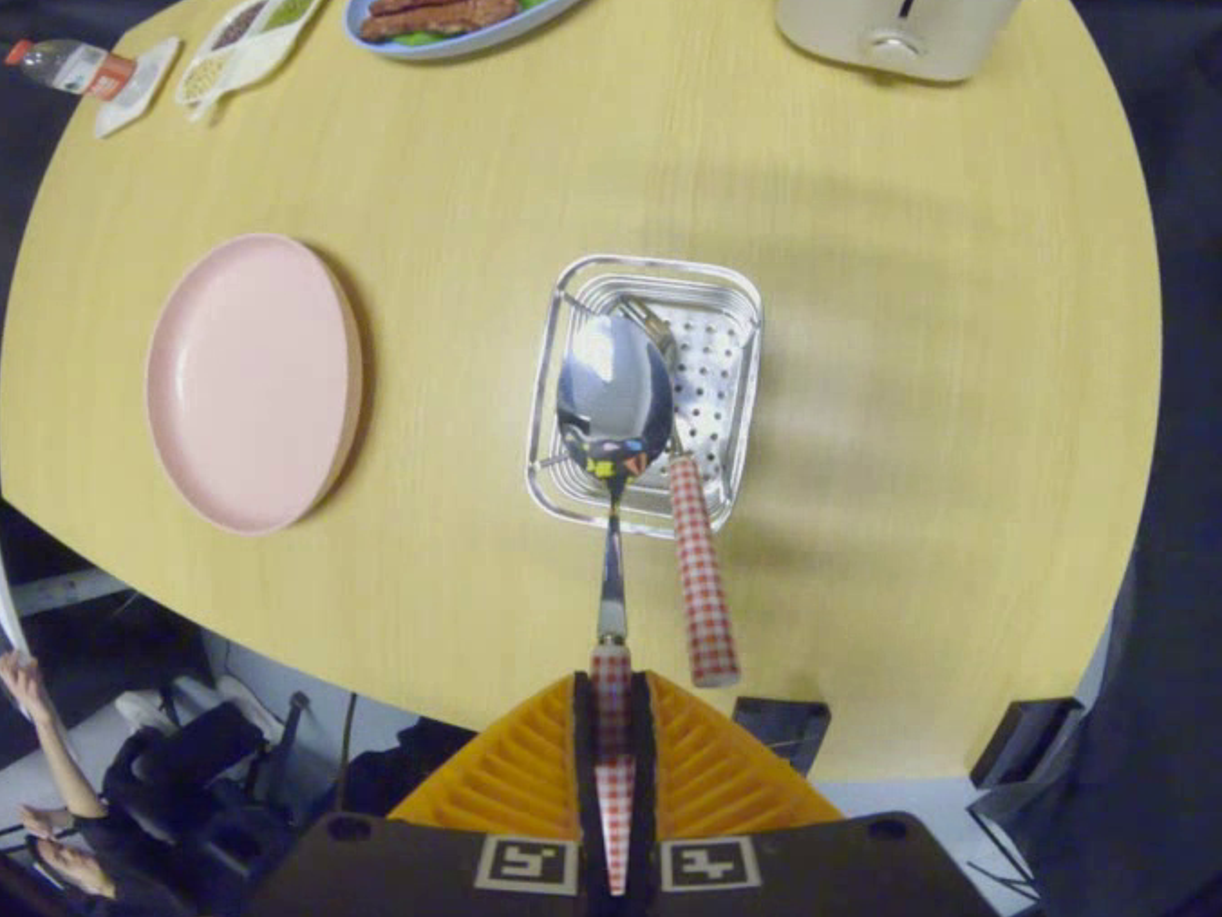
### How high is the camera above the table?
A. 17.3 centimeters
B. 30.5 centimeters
B

